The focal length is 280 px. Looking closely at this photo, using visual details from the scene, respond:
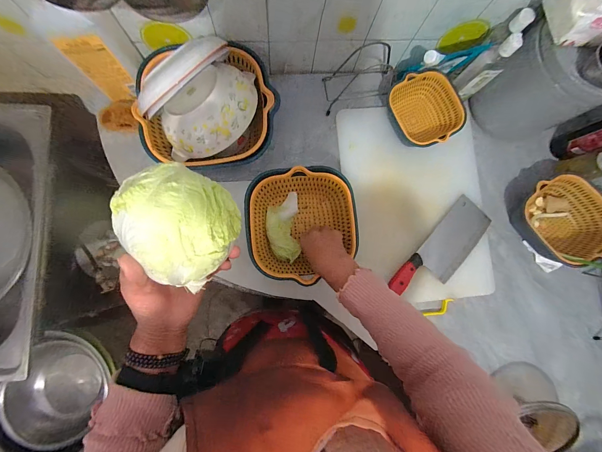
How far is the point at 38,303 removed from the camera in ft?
1.71

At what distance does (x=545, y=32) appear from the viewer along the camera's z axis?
0.46 m

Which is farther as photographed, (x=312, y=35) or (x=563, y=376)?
(x=563, y=376)

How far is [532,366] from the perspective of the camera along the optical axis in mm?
649

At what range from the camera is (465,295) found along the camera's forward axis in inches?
23.53

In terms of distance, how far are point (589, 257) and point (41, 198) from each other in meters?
1.10

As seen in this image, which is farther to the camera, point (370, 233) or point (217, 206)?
point (370, 233)

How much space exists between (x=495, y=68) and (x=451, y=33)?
0.367 feet

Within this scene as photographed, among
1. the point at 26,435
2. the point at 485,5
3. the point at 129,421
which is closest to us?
the point at 129,421

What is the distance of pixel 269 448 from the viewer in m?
0.21

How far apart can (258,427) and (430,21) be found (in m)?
0.69

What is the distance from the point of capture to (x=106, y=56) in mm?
460

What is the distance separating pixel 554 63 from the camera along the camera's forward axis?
0.46 m

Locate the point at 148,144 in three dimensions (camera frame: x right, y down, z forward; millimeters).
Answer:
(-283, -151, 510)

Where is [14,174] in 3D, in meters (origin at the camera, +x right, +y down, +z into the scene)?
(-0.607, -0.109, 0.580)

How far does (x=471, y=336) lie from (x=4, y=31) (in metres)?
1.07

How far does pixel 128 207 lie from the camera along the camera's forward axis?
0.23 m

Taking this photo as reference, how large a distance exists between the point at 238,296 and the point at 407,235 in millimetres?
895

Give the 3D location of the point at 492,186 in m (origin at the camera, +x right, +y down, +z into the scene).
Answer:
(0.441, -0.093, 0.643)

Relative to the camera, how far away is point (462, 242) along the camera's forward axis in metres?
0.61

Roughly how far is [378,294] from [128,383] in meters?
0.32

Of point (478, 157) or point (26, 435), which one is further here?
point (26, 435)

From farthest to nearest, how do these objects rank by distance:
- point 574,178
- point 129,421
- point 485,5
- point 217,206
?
point 574,178
point 485,5
point 129,421
point 217,206
